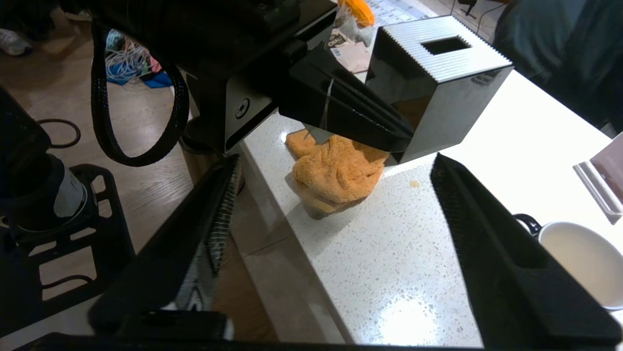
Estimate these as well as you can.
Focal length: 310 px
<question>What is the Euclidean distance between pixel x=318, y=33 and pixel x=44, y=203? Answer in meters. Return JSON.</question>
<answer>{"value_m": 0.410}</answer>
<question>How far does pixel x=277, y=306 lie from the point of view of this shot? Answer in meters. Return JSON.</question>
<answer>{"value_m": 1.128}</answer>
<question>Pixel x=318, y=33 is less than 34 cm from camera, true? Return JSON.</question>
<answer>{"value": true}</answer>
